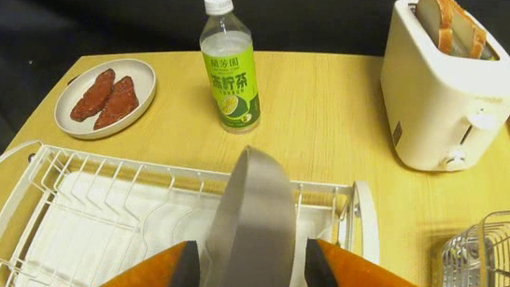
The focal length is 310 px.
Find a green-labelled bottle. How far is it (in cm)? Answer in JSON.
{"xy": [229, 66], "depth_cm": 33.7}
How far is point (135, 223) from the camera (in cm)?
32.9
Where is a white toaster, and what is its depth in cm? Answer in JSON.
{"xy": [446, 94], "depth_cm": 25.3}
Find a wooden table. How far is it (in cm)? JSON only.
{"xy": [338, 104], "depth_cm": 46.2}
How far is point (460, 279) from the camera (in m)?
0.200
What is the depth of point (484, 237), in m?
0.184
